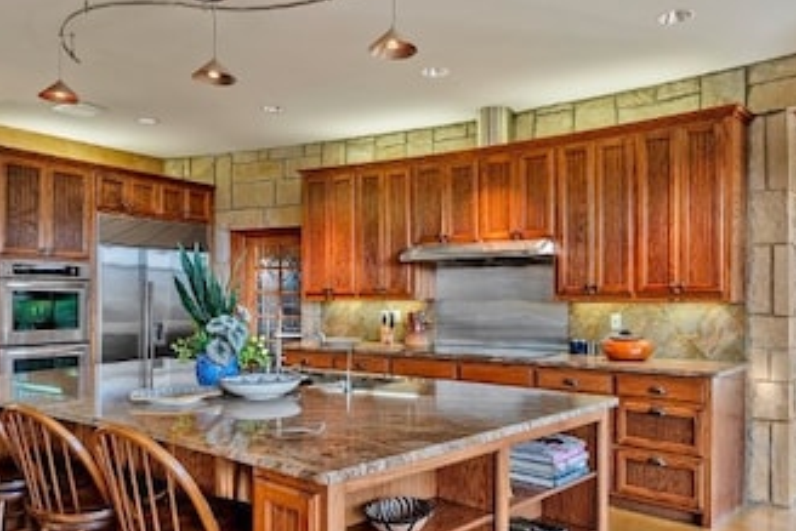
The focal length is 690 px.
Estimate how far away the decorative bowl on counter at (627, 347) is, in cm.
447.3
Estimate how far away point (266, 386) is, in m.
2.746
